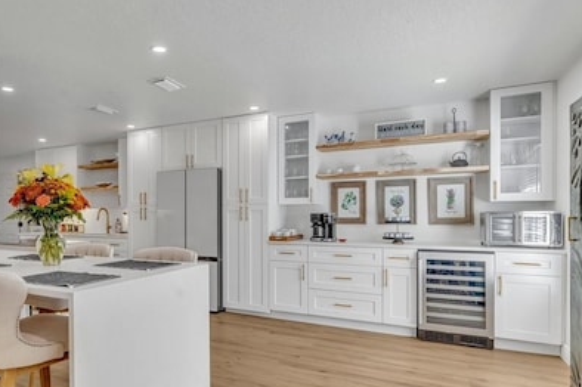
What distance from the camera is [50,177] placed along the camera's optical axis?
83.6 inches

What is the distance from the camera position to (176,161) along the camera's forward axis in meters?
5.02

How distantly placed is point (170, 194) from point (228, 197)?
32.2 inches

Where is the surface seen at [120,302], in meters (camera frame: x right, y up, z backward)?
(-0.76, -0.48, -1.56)

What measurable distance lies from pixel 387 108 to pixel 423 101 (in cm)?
42

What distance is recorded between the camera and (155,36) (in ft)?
8.07

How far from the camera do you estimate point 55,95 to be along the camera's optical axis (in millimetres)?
3523

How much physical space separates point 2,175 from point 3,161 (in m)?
0.28

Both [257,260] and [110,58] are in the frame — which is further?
[257,260]

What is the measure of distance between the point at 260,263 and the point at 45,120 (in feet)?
10.7

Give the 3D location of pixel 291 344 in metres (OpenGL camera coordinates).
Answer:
(-0.02, -1.45, -3.62)

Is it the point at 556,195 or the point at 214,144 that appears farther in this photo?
the point at 214,144

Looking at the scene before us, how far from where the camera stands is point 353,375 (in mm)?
2966

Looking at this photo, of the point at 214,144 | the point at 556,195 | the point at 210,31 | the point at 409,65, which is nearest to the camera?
the point at 210,31

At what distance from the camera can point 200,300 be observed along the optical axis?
2188 millimetres

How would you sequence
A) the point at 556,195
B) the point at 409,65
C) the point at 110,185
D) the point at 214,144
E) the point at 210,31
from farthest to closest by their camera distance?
the point at 110,185 > the point at 214,144 > the point at 556,195 > the point at 409,65 > the point at 210,31

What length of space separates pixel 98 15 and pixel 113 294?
1.66 m

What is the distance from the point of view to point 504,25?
2712mm

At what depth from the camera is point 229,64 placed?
304cm

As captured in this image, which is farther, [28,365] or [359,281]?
[359,281]

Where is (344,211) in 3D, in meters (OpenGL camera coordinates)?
(0.61, -0.24, -4.90)

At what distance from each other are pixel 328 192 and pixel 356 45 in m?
2.37

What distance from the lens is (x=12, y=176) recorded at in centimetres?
699
